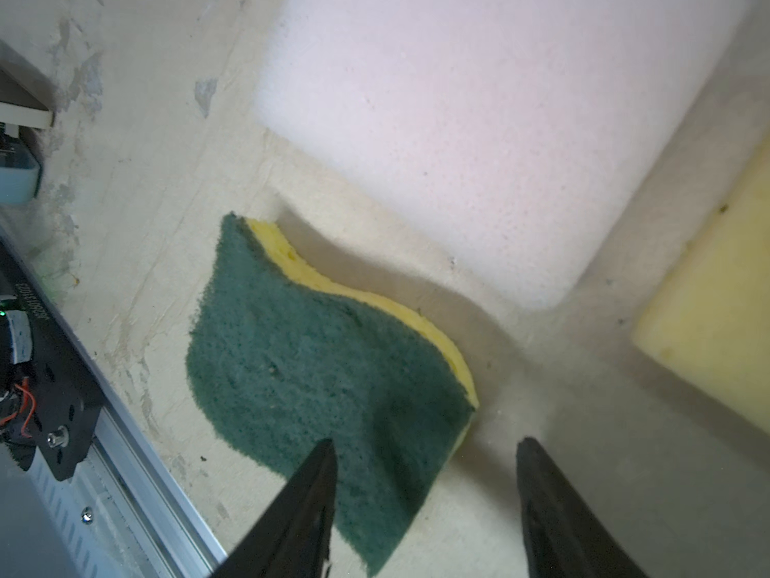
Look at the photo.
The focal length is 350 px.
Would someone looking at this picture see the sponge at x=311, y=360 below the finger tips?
no
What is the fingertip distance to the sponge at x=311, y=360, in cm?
5.0 cm
